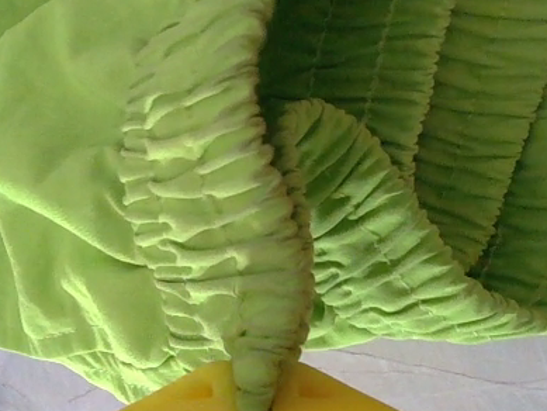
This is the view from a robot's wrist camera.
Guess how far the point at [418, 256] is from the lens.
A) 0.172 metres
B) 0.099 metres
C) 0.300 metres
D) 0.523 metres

B) 0.099 metres

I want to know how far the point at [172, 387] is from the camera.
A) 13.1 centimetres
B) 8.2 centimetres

B) 8.2 centimetres

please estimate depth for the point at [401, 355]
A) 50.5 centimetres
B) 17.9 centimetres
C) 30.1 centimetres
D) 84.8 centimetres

B) 17.9 centimetres

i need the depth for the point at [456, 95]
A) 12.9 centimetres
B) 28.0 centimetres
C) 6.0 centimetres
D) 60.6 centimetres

A) 12.9 centimetres

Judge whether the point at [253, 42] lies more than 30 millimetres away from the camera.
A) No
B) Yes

B) Yes

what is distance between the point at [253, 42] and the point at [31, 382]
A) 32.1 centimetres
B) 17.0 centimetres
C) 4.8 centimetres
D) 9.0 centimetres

A) 32.1 centimetres

